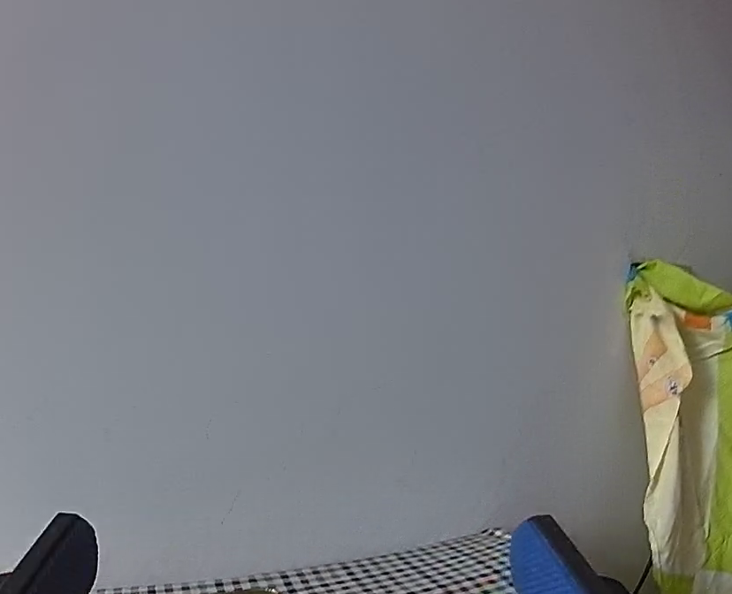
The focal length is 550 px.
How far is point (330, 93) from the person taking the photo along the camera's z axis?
0.474 meters

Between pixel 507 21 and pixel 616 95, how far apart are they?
20.5 cm

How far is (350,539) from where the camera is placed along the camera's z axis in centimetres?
44.6

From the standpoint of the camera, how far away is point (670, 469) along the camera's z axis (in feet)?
1.724

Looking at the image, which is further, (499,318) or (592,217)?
(592,217)

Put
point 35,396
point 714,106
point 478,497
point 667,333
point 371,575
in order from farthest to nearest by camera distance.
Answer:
point 714,106, point 667,333, point 478,497, point 371,575, point 35,396

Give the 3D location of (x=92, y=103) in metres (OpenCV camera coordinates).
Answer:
(-0.213, -0.163, 0.380)

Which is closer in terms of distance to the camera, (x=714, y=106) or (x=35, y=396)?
(x=35, y=396)

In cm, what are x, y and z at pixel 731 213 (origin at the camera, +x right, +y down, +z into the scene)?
(66.6, -17.2, 82.0)

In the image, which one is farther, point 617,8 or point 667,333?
point 617,8

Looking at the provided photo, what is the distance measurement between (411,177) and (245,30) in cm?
20.5

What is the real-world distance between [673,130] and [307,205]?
647 millimetres

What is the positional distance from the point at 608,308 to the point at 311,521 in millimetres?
433

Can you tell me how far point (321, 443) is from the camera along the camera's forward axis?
1.451ft

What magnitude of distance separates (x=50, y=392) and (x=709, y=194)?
3.151 ft

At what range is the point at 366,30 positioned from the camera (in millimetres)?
498

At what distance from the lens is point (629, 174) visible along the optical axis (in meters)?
0.670

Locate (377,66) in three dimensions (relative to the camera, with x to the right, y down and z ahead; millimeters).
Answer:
(16, -226, 499)

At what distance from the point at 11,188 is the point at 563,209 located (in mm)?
556

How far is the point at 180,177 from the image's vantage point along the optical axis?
16.12 inches

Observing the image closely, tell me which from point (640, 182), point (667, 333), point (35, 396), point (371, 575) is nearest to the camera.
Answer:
point (35, 396)

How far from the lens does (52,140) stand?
1.197 ft

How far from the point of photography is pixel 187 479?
1.280 ft
